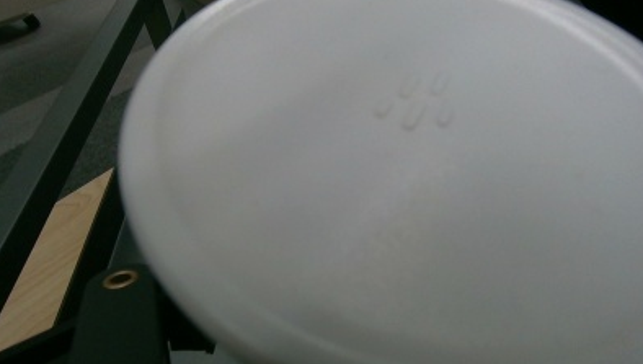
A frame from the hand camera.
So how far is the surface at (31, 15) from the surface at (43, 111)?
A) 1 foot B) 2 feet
B
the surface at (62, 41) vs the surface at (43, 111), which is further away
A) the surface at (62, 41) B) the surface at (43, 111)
A
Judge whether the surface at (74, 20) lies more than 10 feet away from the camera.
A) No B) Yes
A
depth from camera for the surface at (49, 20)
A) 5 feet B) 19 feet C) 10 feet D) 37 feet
A
